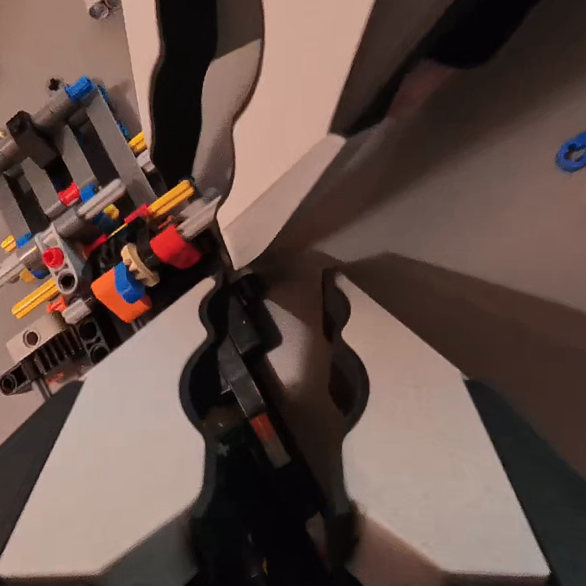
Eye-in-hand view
distance from camera to the point at <224, 430> in mm? Reply in plain English.
The camera is 147 mm from the point at <224, 430>.

How far off is the point at <146, 422> from the point at <299, 269> in mm? Reply in plain English.
They're about 86 mm apart.

Camera distance of the point at <577, 553> in mm? Reply in plain English.
It's about 63 mm away.

How far away from the viewer does the point at <565, 276> sit in mm? Reply in plain English.
136 mm, roughly.

Quick sanity check: the point at <532, 185> more than 61 mm out from the camera?
yes

Please determine whether the point at <293, 248> is closer to the camera than the point at <146, 422>.
no

What is the distance between the camera and the point at <299, 269> in mm? Reply in plain English.
The point at <299, 269> sits about 159 mm away.

